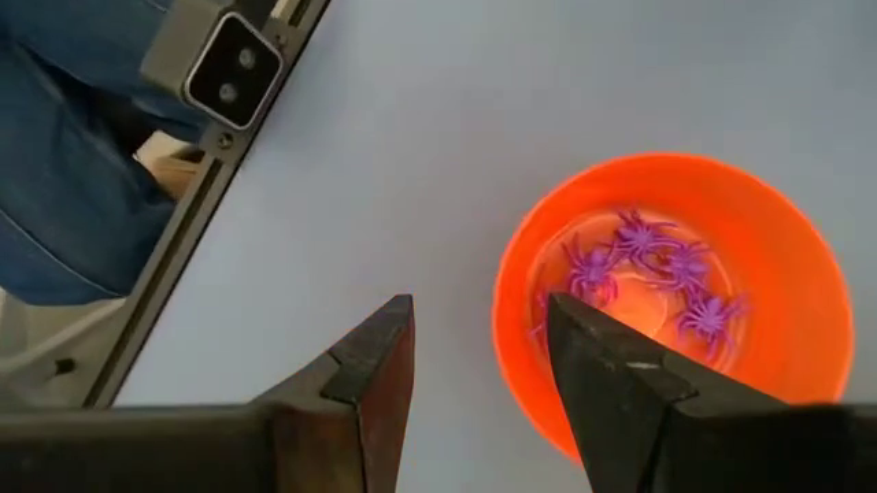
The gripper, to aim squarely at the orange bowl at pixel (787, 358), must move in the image down.
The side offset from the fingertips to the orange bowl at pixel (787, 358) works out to 12 centimeters right.
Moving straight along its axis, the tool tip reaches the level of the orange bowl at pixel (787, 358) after 4 centimeters.
